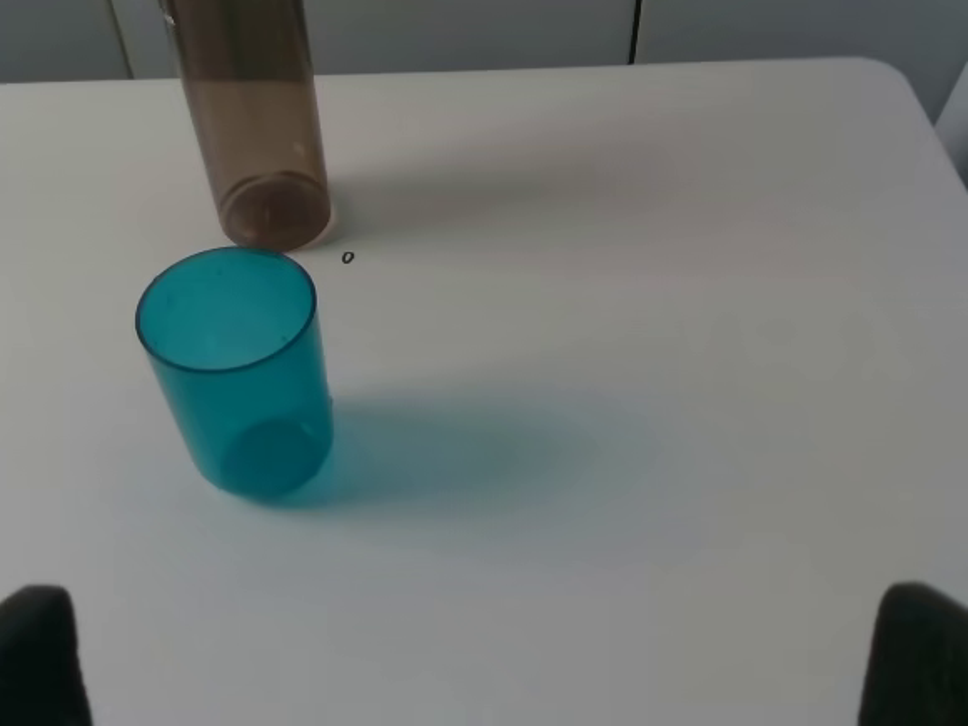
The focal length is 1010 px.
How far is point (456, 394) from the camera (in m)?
0.483
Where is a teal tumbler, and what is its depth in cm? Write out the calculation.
Location: (227, 321)
Opposite edges: (200, 254), (302, 483)
Size in pixels = √((302 − 200)² + (483 − 254)²) = 251 px
True size ≈ 10.7 cm
Depth = focal length × true size / size in pixels = 1010 × 10.7 / 251 = 43.1 cm
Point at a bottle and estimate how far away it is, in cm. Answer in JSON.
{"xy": [231, 5], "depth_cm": 46.1}
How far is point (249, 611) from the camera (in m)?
0.408
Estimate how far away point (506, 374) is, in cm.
49.1
